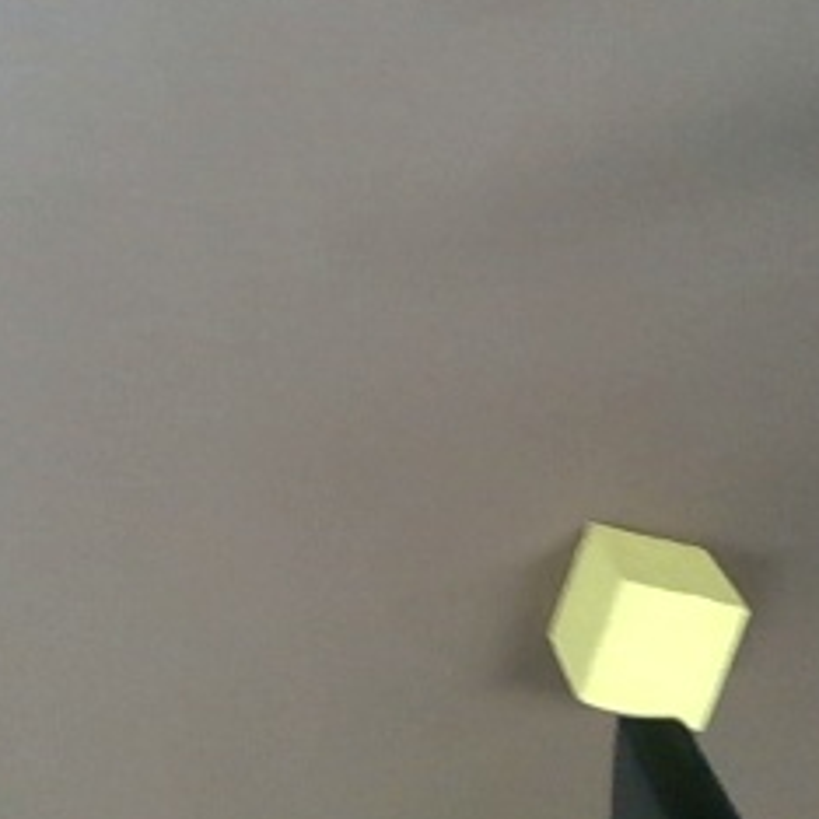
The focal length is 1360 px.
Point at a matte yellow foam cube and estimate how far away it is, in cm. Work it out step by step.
Position in the image: (652, 621)
Edges: (560, 595), (734, 659)
Apparent span = √((734 − 560)² + (659 − 595)²) = 185 px
Real span ≈ 8.1 cm
Depth = focal length × real span ÷ apparent span = 1360 × 8.1 ÷ 185 = 59.5 cm
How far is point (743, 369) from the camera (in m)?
0.626
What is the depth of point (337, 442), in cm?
62.6
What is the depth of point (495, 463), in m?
0.632
